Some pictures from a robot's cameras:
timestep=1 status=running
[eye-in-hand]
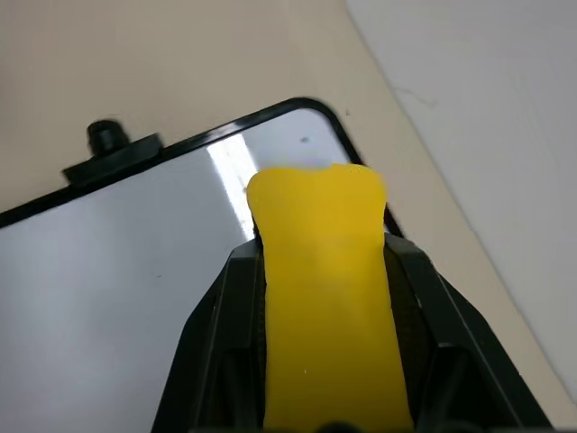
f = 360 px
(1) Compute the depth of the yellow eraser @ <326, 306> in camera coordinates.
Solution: 0.079 metres
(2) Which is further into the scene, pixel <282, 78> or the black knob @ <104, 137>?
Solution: pixel <282, 78>
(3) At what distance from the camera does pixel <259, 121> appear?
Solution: 0.123 metres
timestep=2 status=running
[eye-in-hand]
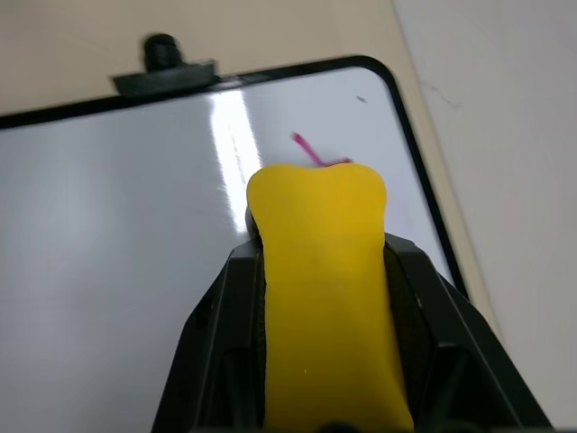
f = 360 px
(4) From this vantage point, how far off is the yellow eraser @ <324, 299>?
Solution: 0.080 metres
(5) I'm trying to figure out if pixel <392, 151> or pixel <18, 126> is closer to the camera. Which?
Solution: pixel <18, 126>
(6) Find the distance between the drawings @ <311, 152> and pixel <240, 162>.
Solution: 0.025 metres
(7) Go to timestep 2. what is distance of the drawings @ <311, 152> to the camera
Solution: 0.124 metres
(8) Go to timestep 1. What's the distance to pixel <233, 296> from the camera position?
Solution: 0.070 metres
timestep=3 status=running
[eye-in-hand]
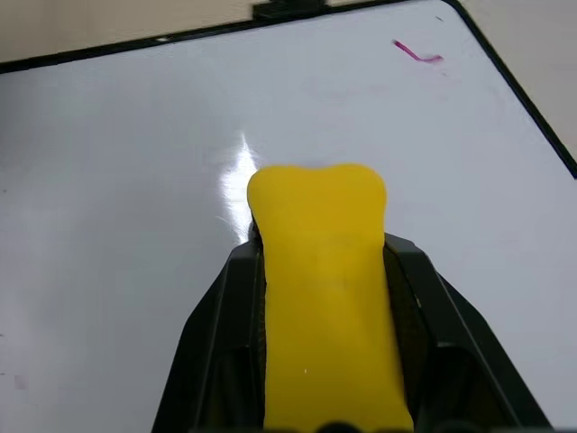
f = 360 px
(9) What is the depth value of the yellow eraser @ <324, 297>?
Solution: 0.082 metres
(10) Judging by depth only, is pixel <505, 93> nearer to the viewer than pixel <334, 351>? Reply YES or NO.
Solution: NO
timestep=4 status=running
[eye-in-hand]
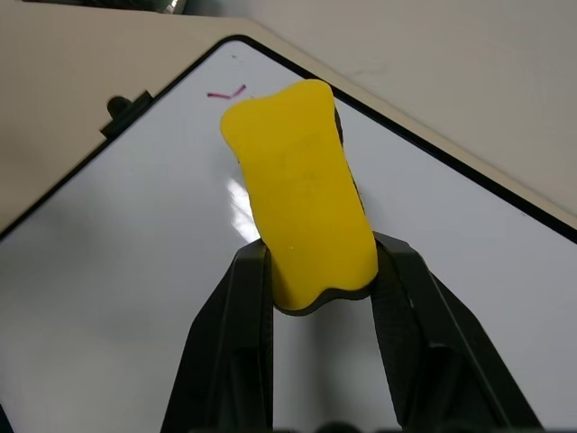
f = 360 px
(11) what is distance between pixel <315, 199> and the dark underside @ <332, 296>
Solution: 0.026 metres
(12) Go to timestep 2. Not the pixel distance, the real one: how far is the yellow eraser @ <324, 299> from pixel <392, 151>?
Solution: 0.073 metres
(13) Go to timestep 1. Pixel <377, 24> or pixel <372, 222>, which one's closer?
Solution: pixel <372, 222>
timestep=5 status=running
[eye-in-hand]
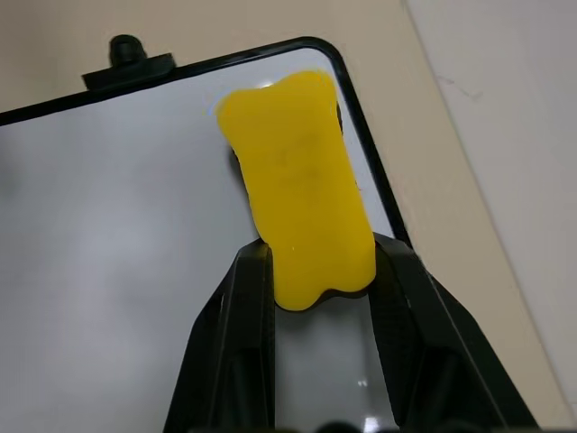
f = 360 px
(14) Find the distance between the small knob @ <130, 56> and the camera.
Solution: 0.125 metres
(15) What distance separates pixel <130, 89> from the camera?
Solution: 0.126 metres
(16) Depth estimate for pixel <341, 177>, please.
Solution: 0.094 metres
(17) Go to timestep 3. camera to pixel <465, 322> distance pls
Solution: 0.065 metres
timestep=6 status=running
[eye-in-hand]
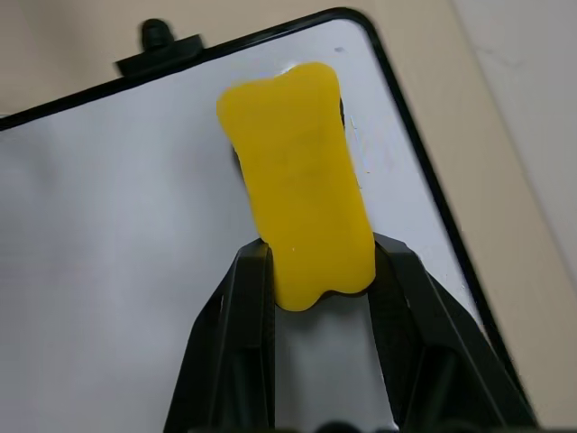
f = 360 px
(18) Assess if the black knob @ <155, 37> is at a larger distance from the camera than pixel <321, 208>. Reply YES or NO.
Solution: YES
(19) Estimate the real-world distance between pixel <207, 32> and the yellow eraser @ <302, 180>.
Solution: 0.080 metres
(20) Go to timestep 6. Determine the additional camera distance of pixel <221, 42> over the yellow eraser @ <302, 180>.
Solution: 0.039 metres
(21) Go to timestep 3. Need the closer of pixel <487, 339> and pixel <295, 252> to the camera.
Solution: pixel <487, 339>
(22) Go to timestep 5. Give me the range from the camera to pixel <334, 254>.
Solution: 0.090 metres
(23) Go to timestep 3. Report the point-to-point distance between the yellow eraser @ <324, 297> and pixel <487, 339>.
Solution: 0.033 metres
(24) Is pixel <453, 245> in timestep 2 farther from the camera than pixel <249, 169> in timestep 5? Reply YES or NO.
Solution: YES
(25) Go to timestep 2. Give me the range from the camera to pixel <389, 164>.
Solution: 0.129 metres
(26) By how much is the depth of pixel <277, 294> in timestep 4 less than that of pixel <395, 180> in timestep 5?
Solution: 0.040 metres
